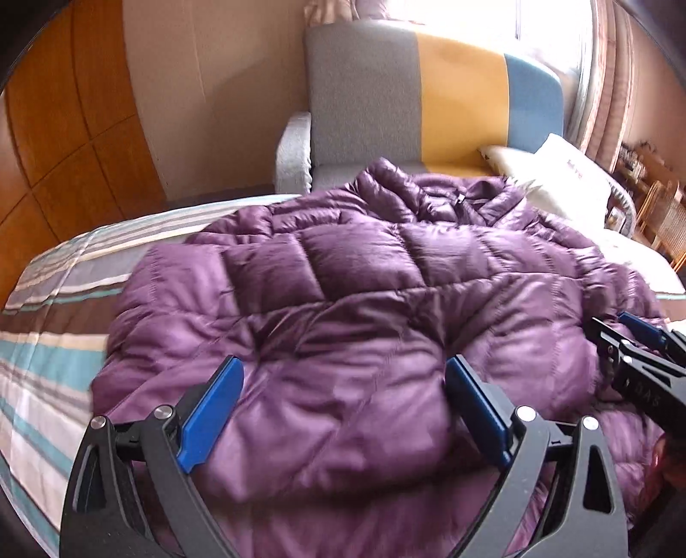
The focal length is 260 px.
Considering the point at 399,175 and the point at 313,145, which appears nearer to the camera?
the point at 399,175

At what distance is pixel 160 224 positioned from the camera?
0.866ft

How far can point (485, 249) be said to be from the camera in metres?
0.141

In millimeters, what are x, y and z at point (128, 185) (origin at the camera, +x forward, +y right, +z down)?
(876, -1017, -479)

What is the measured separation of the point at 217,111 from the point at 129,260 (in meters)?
1.081

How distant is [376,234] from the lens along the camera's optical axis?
0.501ft

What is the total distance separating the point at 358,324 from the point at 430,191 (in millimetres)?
187

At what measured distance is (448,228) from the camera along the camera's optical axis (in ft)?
0.517

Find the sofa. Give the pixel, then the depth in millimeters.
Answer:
(411,107), 703 millimeters

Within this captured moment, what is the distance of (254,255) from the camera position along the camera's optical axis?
0.509ft

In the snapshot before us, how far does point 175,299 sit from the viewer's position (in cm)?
13.0

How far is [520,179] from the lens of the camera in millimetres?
506

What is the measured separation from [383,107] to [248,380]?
0.875 m

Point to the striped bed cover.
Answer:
(56, 326)

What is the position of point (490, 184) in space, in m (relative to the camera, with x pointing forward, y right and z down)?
(0.241, 0.163, -0.112)

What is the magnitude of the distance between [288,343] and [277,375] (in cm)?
1.7

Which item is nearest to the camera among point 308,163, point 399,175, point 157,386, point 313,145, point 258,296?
point 157,386

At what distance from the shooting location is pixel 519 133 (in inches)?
28.77

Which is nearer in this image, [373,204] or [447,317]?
[447,317]

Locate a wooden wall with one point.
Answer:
(64, 142)
